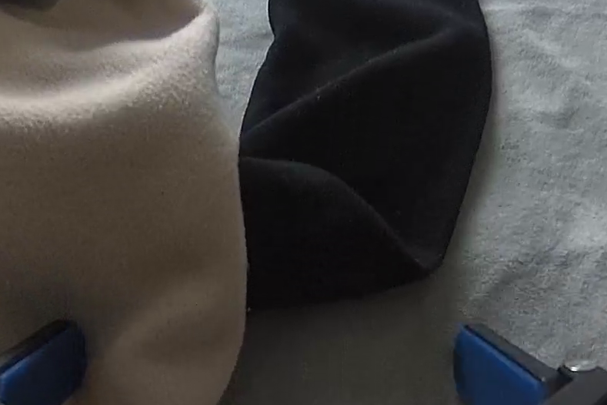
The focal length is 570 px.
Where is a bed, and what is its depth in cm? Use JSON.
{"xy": [573, 81], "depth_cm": 19.4}
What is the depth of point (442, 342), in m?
0.149
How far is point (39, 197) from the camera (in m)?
0.126
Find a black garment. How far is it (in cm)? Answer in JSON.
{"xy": [365, 112], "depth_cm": 18.3}
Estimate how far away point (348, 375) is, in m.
0.150
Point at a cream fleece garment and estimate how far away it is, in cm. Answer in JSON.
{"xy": [17, 158], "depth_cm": 12.5}
